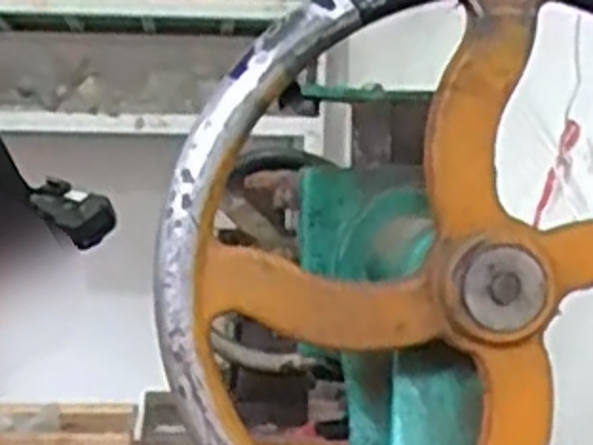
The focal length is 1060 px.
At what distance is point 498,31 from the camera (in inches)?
25.15

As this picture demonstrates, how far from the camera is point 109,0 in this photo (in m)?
2.63

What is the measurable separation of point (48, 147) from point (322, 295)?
206.0 centimetres

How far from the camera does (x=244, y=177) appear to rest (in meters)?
1.75

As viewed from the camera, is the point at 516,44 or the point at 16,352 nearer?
the point at 516,44

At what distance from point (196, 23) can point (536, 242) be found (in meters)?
2.23

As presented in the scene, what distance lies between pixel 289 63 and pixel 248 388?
121.8cm

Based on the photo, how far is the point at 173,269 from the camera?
0.61 meters

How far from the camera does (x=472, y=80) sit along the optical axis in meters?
0.64

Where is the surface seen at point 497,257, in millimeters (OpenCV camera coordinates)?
(115, 21, 616)

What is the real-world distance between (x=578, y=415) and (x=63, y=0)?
1.83 m

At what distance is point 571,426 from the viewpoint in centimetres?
122.7

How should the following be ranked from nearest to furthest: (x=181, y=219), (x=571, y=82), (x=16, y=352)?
1. (x=181, y=219)
2. (x=16, y=352)
3. (x=571, y=82)

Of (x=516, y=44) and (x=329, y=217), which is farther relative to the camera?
(x=329, y=217)

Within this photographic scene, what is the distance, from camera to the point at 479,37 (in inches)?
25.13

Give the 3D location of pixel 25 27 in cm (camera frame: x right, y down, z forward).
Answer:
(-70.0, -50.3, 274.5)

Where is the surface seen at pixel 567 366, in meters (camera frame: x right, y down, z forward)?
(0.311, 0.165, 1.226)

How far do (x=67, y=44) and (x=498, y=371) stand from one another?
7.950 ft

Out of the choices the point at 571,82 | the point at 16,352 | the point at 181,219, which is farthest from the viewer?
the point at 571,82

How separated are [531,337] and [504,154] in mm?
703

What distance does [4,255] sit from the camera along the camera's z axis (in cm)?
81.1

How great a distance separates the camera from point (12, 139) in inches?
98.16

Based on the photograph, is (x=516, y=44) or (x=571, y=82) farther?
(x=571, y=82)
